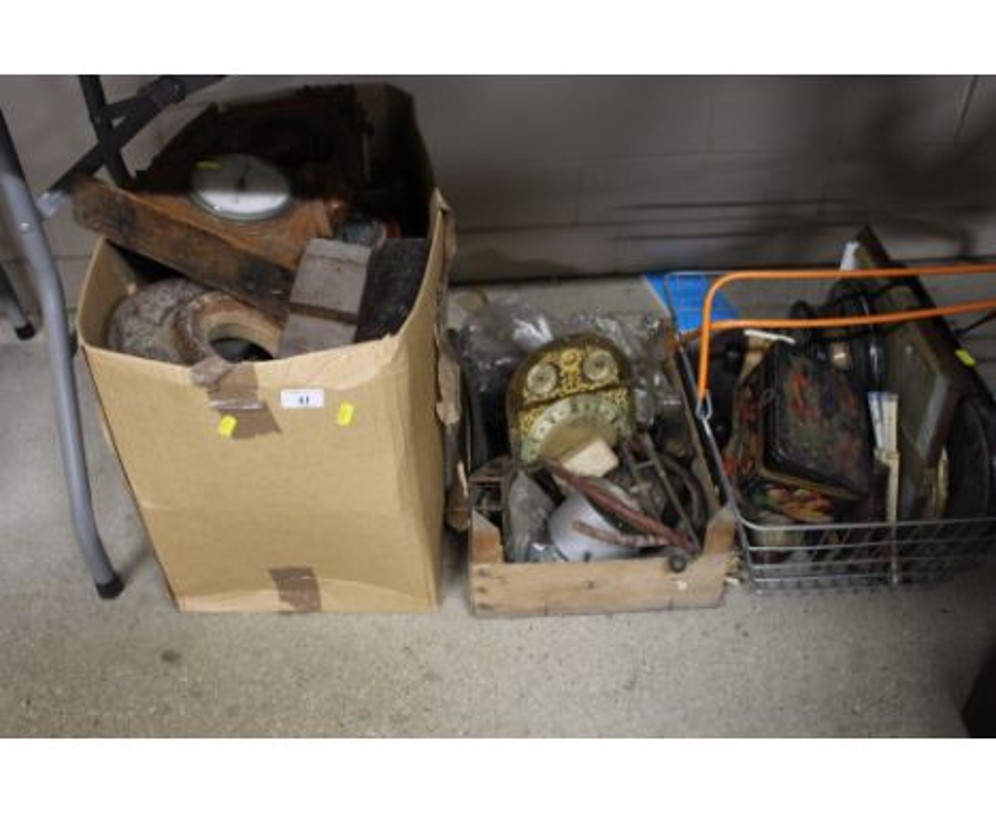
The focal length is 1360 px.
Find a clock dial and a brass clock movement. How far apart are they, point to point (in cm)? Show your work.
Clock dial: at (239, 188), depth ≈ 164.8 cm
Brass clock movement: at (569, 399), depth ≈ 174.6 cm
Offset in the image plane ≈ 47.9 cm
Depth offset = 174.6 − 164.8 = 9.8 cm
Straight-line distance = √(offset in the image plane² + depth offset²) = √(47.9² + 9.8²) = 48.9 cm
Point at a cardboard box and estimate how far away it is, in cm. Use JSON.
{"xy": [288, 460], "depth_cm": 150.6}
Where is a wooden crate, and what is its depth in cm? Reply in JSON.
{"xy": [594, 579], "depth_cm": 166.4}
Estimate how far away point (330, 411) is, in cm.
145.4
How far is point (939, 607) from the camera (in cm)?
174.2
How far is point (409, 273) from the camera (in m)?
1.57
